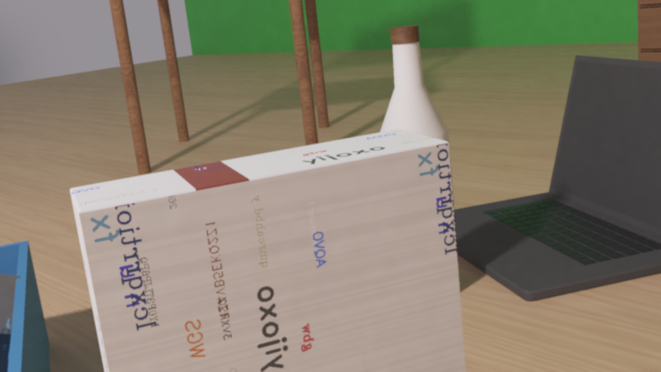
**Question:** Guess how far pixel column 608, row 182 is from the lens. I need it in mm. Return JSON.
**Answer:** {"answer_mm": 1087}

**Question:** Can you estimate how far pixel column 568, row 142 is from pixel column 608, row 182? I need it in mm. Return JSON.
**Answer:** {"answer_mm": 122}

**Question:** Quick one: depth of the laptop at column 585, row 195? I need it in mm. Return JSON.
**Answer:** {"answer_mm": 1136}

**Question:** Looking at this photo, what's the depth of pixel column 547, row 279? I need it in mm. Return JSON.
**Answer:** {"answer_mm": 883}

**Question:** How far does pixel column 617, row 279 lie from the point of view of this shot? I need it in mm. Return JSON.
**Answer:** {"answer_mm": 879}

**Question:** distance from camera to pixel column 162, row 235? I need it in mm. Return JSON.
**Answer:** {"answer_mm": 349}

